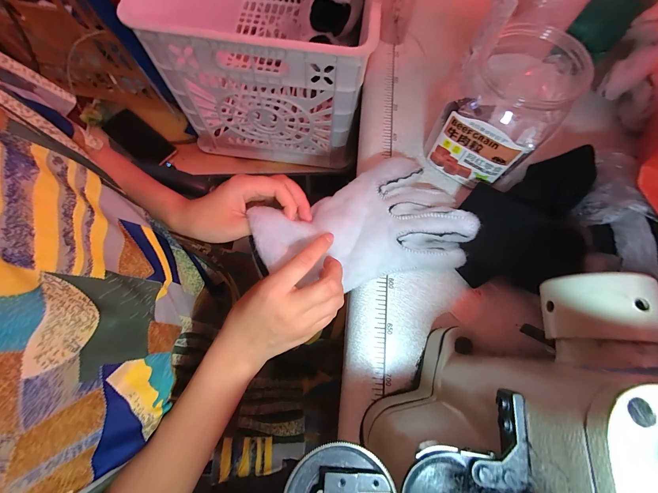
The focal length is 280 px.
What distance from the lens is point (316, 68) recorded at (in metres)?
0.40

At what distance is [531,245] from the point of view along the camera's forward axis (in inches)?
11.85

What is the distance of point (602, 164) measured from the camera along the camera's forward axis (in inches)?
11.74

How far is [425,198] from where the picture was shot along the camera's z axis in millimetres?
329

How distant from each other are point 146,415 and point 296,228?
0.679 feet

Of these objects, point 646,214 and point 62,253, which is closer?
point 62,253

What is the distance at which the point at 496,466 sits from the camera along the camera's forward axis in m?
0.14

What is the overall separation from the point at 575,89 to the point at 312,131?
14.96 inches

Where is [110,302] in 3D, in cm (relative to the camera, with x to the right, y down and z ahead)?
(-17.9, 4.6, 23.3)

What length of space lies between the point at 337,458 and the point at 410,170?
0.28 metres

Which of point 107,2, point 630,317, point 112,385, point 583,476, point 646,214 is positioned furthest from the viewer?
point 107,2

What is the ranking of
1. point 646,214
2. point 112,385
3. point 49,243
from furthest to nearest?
point 646,214 → point 112,385 → point 49,243

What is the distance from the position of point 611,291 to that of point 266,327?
0.24 m

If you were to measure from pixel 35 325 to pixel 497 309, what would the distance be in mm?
392

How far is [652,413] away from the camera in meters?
0.10

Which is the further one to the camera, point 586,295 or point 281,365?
point 281,365

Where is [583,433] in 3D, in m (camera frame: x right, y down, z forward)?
(0.099, 0.073, 0.111)

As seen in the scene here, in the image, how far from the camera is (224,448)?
0.41 m

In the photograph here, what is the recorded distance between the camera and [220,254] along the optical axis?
1.728ft

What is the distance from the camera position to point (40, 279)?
185 millimetres

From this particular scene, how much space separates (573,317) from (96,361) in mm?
330

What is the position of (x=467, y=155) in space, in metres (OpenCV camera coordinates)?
(0.155, -0.102, 0.318)

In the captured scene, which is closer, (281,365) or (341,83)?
(341,83)
